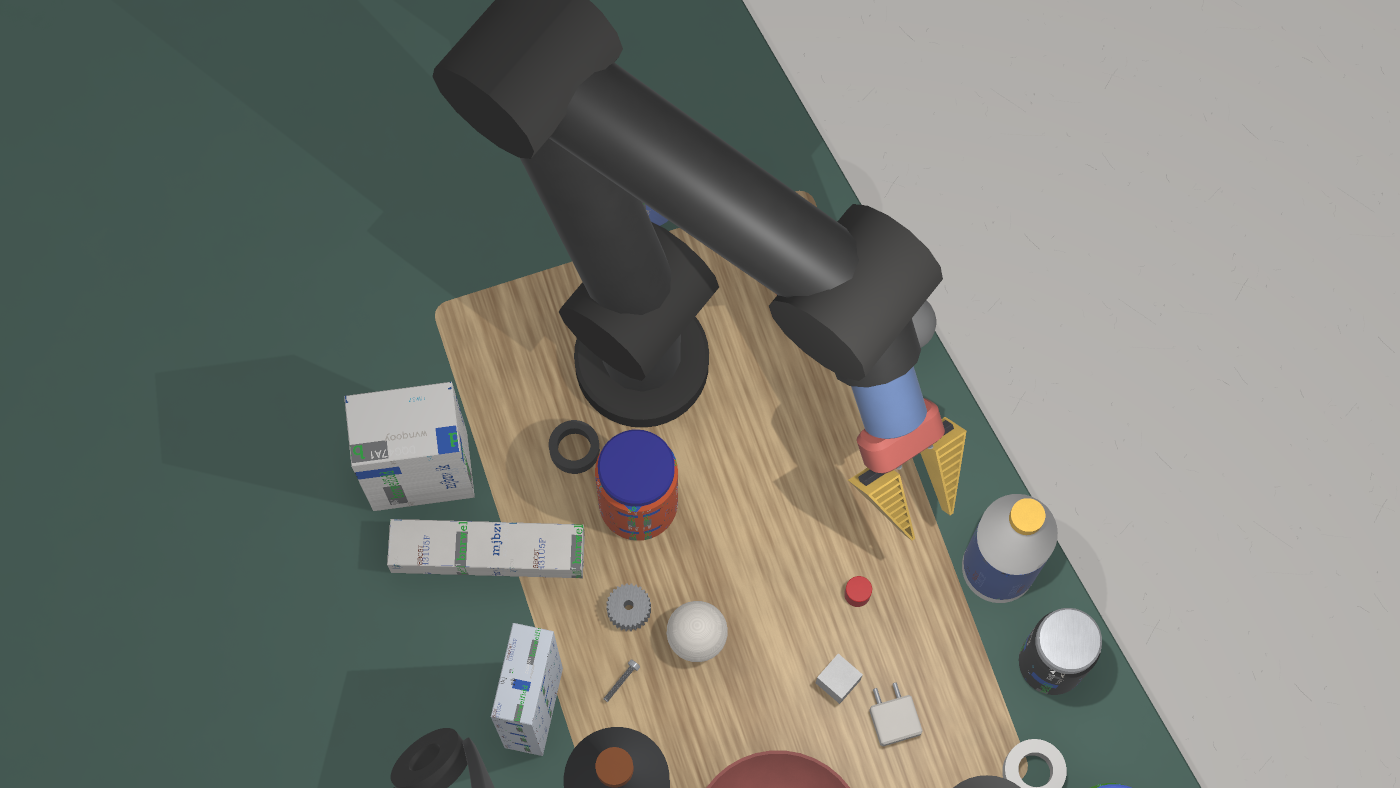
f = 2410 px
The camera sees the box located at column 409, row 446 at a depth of 2.15m.
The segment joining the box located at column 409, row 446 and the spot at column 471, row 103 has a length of 0.44m.
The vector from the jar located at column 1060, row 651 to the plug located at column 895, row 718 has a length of 0.18m.
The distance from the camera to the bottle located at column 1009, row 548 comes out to 2.13m.
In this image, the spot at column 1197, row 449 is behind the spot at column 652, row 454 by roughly 0.87m.
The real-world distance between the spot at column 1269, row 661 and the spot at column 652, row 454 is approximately 1.12m.
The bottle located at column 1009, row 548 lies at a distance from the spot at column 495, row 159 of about 0.66m.
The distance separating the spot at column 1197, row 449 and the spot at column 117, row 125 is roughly 1.40m.
